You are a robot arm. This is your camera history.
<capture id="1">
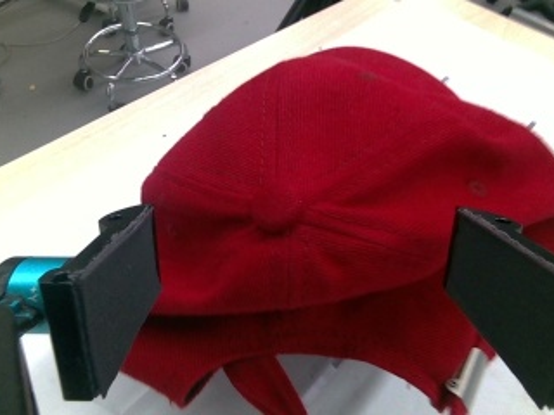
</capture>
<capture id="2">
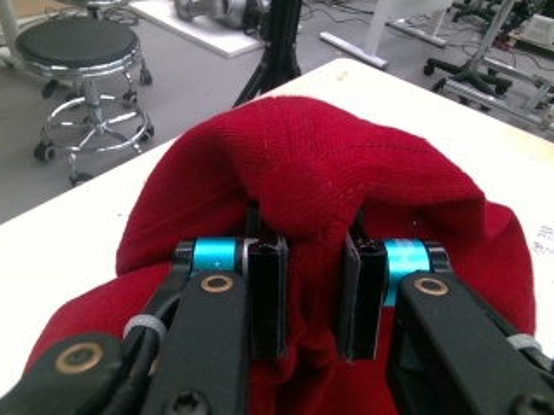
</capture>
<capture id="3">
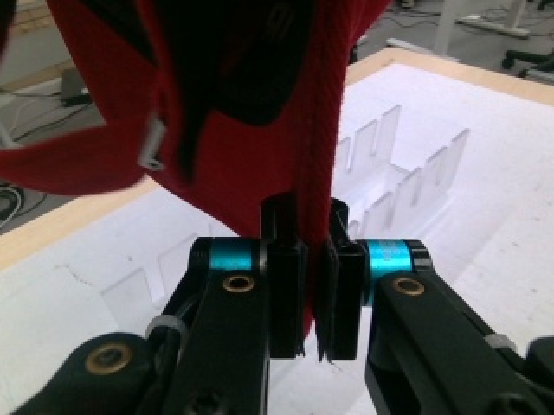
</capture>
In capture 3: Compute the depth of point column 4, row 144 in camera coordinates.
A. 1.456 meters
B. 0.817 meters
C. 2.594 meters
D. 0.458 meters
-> A
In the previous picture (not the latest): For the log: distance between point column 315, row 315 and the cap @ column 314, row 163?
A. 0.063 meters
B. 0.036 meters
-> B
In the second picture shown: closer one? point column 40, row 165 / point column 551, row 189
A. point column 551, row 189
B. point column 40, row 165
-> A
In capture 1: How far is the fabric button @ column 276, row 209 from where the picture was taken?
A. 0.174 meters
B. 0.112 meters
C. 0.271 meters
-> B
